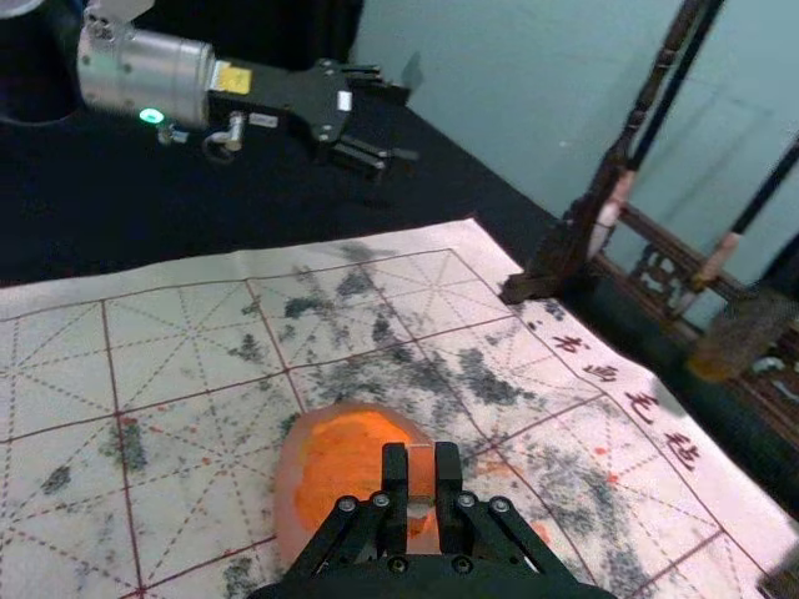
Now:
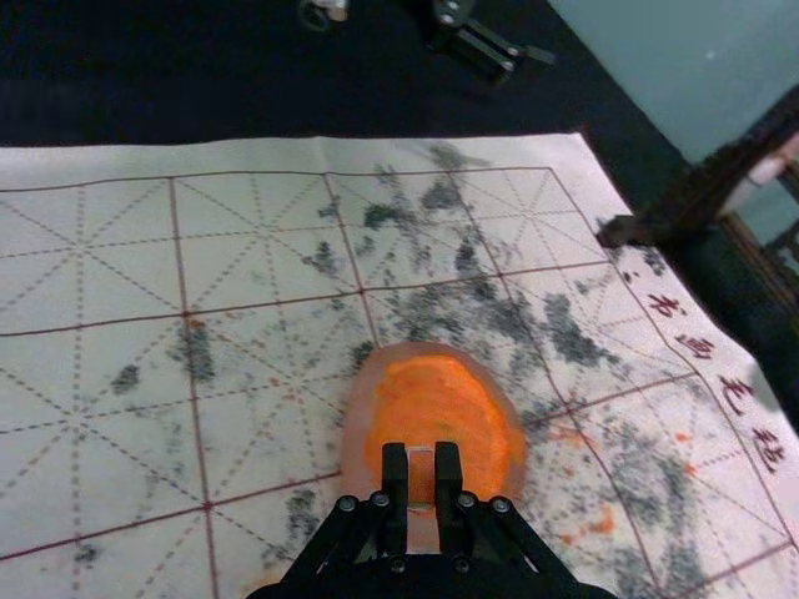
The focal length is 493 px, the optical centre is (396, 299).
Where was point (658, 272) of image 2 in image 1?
[559, 318]
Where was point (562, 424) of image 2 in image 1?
[488, 459]
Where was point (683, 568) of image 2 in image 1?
[624, 571]
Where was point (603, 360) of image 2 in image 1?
[520, 397]
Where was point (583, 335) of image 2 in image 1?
[498, 379]
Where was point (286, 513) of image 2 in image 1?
[223, 582]
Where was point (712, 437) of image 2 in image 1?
[628, 446]
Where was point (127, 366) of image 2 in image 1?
[58, 467]
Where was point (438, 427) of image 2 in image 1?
[366, 475]
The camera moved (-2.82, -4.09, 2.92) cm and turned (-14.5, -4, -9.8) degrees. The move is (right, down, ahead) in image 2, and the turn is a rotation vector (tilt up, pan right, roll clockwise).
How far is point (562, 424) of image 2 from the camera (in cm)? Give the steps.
In image 1: (488, 459)
Lens distortion: small
Without the rotation = (488, 459) rotated by (14.5, 4, 9.8) degrees = (501, 346)
Disparity in y = 346 - 424 = -78 px
Pixels from centre = 346 - 299 = 47 px
Depth = (focal length × move down - pixels from centre × move ahead) / disparity = (493 × (-4.09) - 47 × 2.92) / (-78) = (-2016.37 - 137.24) / (-78) = -2153.61 / (-78) = 27.6 cm
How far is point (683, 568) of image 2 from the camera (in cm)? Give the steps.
In image 1: (624, 571)
Lens distortion: small
Without the rotation = (624, 571) rotated by (14.5, 4, 9.8) degrees = (604, 465)
Disparity in y = 465 - 568 = -103 px
Pixels from centre = 465 - 299 = 166 px
Depth = (focal length × move down - pixels from centre × move ahead) / disparity = (493 × (-4.09) - 166 × 2.92) / (-103) = (-2016.37 - 484.72) / (-103) = -2501.09 / (-103) = 24.3 cm
